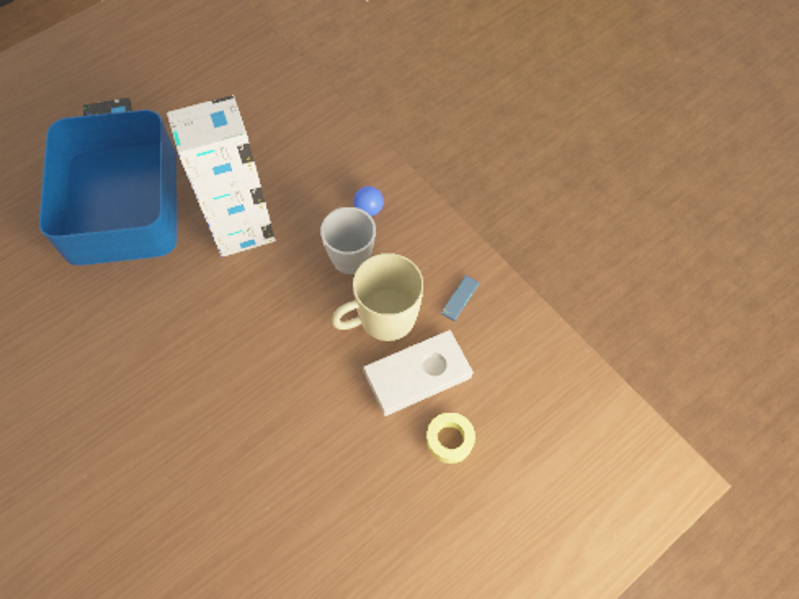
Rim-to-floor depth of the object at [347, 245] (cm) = 6.7
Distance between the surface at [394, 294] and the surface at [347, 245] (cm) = 9.6
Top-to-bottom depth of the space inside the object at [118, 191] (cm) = 6.9
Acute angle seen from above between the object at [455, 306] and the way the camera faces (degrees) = 29
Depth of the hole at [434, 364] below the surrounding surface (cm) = 1.5
